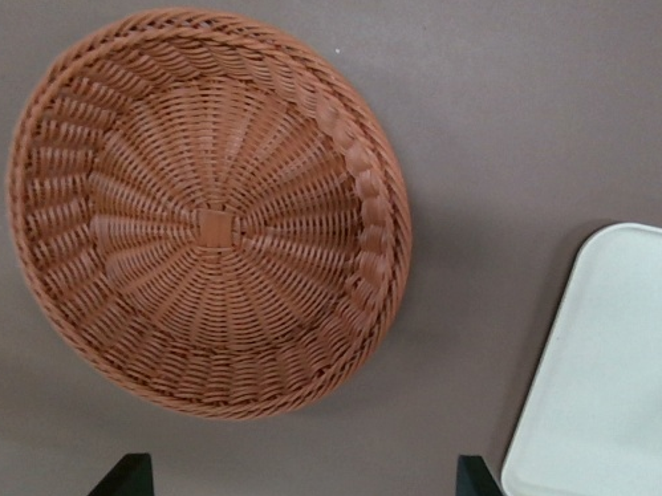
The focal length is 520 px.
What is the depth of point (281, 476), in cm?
49.4
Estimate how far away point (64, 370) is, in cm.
47.8
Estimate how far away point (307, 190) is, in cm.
38.2
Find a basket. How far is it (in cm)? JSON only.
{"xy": [208, 206], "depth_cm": 39.3}
